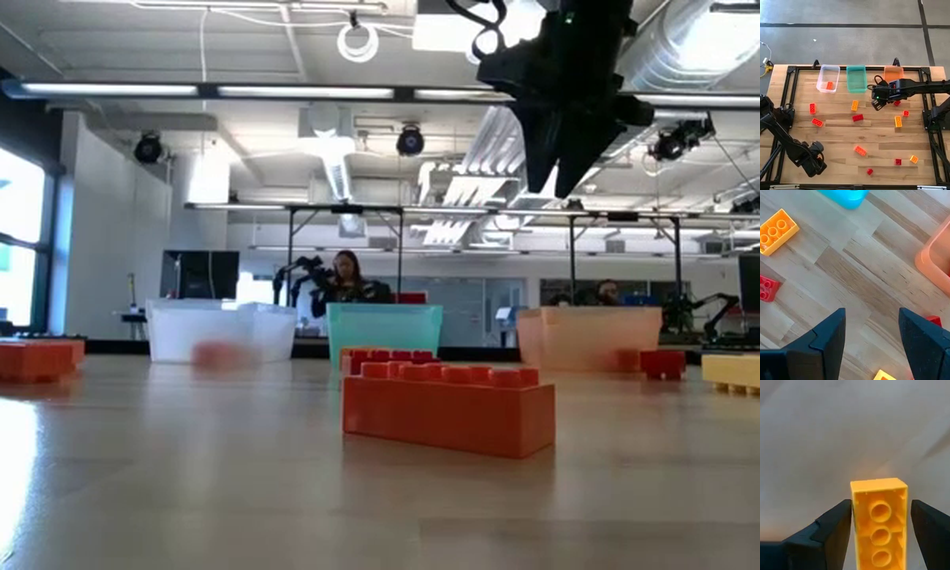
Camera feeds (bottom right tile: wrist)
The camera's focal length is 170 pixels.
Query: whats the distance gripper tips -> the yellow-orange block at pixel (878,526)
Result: 1.3 centimeters
